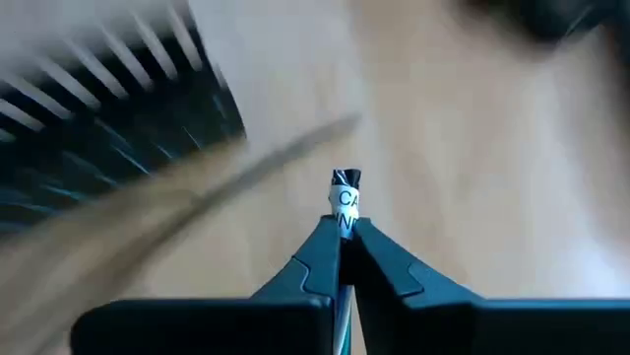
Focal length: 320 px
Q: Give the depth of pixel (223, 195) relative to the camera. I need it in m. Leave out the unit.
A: 0.185
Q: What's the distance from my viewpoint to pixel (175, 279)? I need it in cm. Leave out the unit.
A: 17.1
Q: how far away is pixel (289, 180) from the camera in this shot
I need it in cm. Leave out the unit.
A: 19.2
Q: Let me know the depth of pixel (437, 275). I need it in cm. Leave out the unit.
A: 6.7
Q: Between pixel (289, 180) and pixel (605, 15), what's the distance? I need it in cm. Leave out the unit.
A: 27.5
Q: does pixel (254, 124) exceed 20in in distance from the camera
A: No
